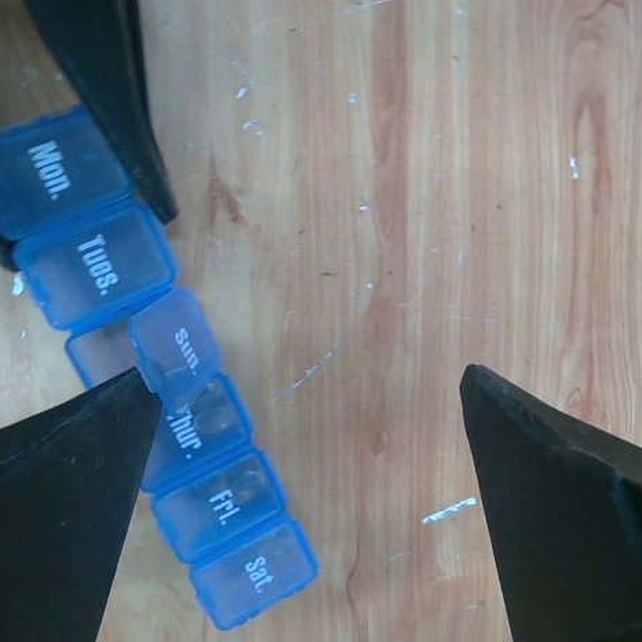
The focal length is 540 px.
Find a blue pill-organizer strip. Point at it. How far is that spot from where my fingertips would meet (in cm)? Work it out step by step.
Where the fingertips would meet: pixel (310, 378), depth ≈ 14.9 cm
Blue pill-organizer strip: pixel (51, 183), depth ≈ 14.7 cm
Ahead = object depth − fingertip depth = 14.7 − 14.9 = -0.2 cm
Right of the fingertips ≈ -7.1 cm
Down from the fingertips ≈ -5.4 cm
Distance = √(ahead² + right² + down²) = √((-0.2)² + (-7.1)² + (-5.4)²) = 8.9 cm
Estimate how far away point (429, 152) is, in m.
0.21
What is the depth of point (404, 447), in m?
0.22
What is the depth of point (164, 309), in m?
0.16
